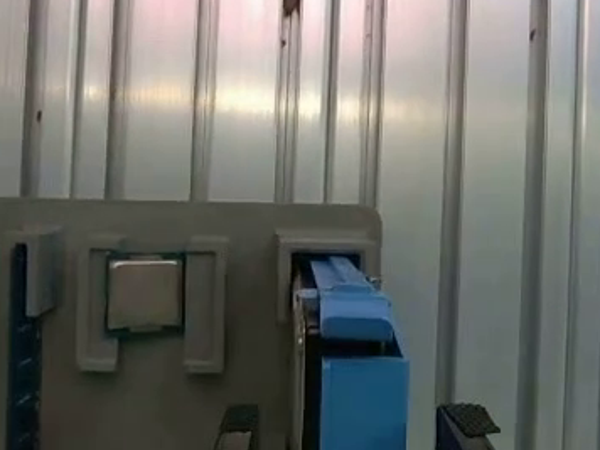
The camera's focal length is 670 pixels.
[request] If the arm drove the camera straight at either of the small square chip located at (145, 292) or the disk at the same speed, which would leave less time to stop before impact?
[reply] the disk
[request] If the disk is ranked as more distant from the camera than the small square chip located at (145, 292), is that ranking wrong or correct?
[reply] wrong
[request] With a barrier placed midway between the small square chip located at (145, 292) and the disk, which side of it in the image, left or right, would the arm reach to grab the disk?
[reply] right
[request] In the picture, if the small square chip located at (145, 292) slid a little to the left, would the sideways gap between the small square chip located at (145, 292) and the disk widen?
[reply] yes
